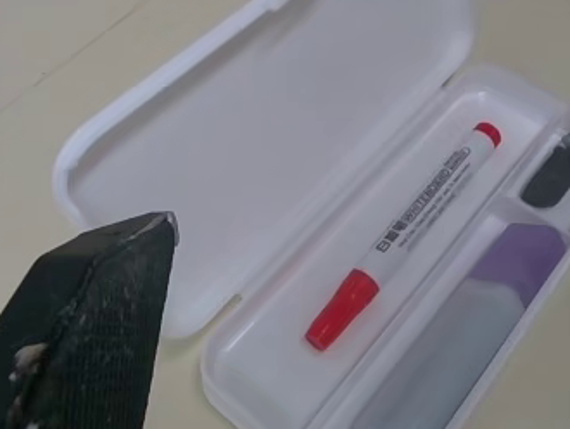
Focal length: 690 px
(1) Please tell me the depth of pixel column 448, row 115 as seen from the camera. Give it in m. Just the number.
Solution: 0.318
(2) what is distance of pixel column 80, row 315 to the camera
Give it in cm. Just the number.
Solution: 7.2
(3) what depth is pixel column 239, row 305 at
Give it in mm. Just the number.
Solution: 269
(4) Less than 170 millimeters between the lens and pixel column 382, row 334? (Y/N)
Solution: N
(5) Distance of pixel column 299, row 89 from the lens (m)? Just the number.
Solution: 0.253
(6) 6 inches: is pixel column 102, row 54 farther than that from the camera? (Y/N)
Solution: Y
